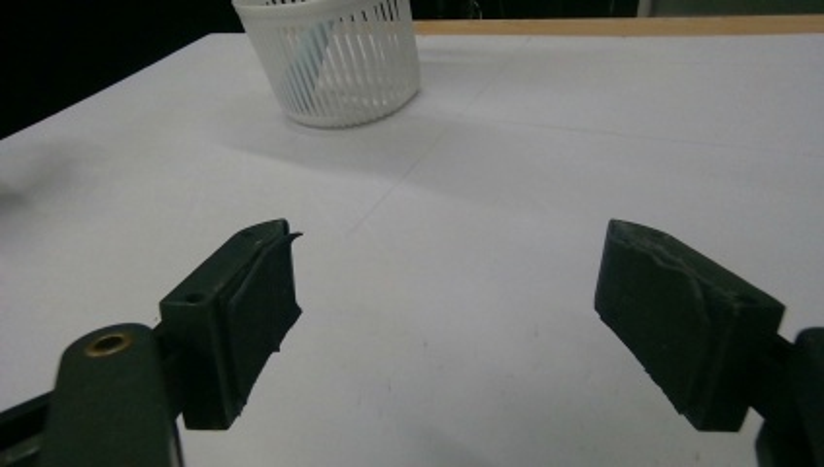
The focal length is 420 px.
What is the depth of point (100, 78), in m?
0.980
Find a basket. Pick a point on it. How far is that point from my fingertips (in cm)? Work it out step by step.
Where the fingertips would meet: pixel (444, 265), depth ≈ 11.2 cm
Basket: pixel (335, 51), depth ≈ 28.4 cm
Forward = object depth - fingertip depth = 28.4 - 11.2 = 17.2 cm
Right of the fingertips ≈ -6.0 cm
Down from the fingertips ≈ -13.2 cm
Total distance = √(forward² + right² + down²) = √(17.2² + (-6.0)² + (-13.2)²) = 22.5 cm
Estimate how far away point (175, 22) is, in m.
1.073
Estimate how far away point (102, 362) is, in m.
0.061
